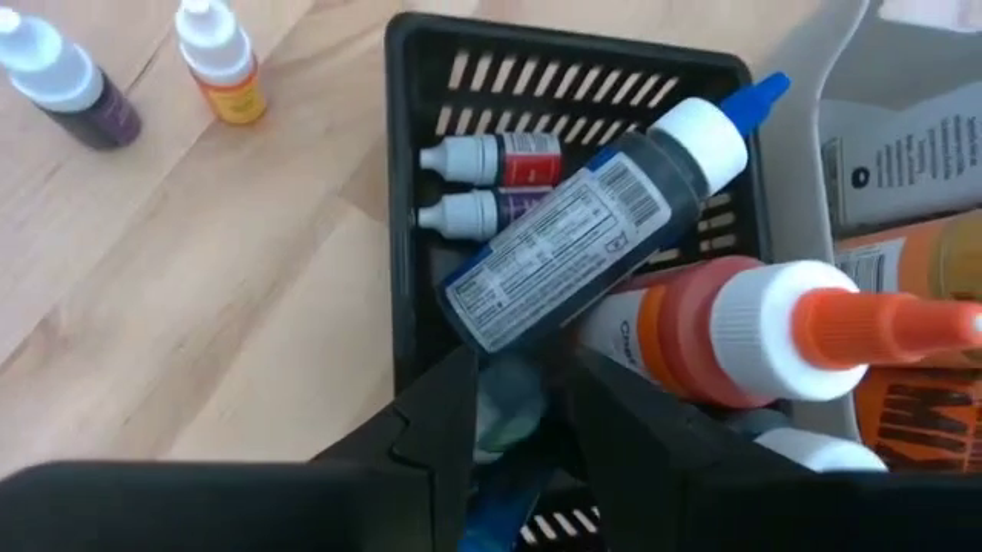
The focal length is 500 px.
[request] If you cut the photo vertically between the blue-capped bottle near (622, 209) and the white cap near (56, 75), would the white cap near (56, 75) be on the left-hand piece?
[reply] yes
[request] Seen by the camera, which item is not farther right, the blue-capped bottle near (622, 209) or the white cap near (56, 75)?
[reply] the white cap
[request] Sliding a ruler held flat across the picture from its top edge downward, which of the blue-capped bottle near (622, 209) or the orange-tipped bottle near (744, 331) does the ruler reach first?
[reply] the blue-capped bottle
